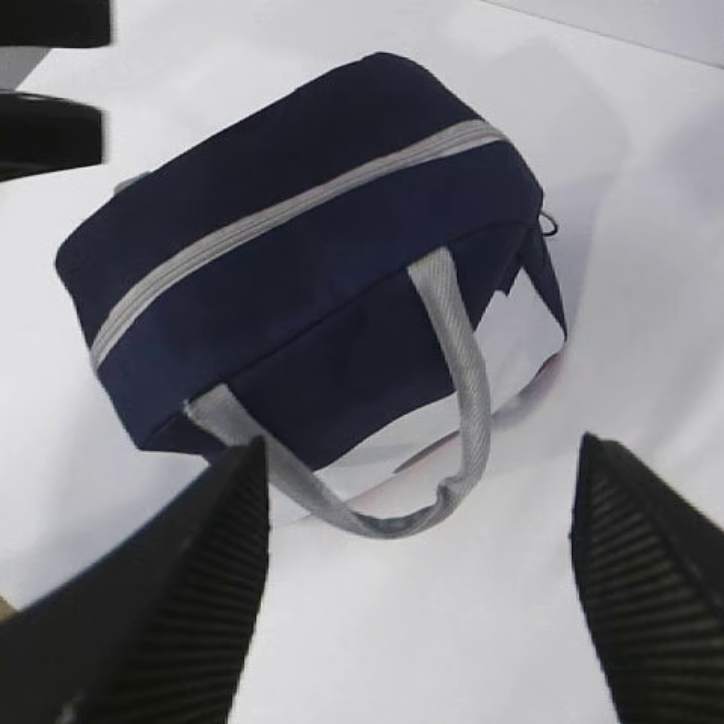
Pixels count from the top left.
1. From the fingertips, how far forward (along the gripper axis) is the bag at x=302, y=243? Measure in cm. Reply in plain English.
Estimated 21.2 cm.
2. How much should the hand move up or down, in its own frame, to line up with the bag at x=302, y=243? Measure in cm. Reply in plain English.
Go 2.4 cm down.
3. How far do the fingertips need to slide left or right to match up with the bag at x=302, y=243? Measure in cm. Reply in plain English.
4.6 cm to the left or so.
